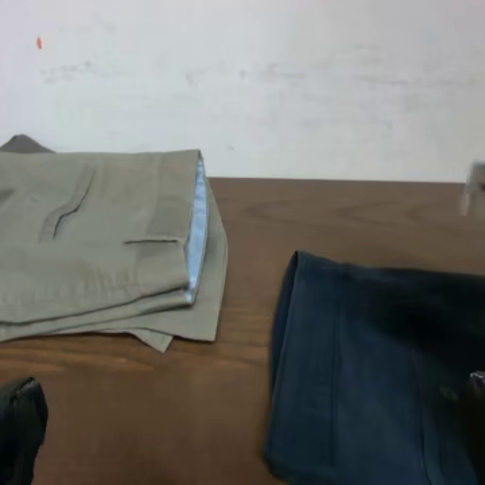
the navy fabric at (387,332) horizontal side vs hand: right
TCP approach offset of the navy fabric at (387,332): 21.7 cm
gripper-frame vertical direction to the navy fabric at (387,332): down
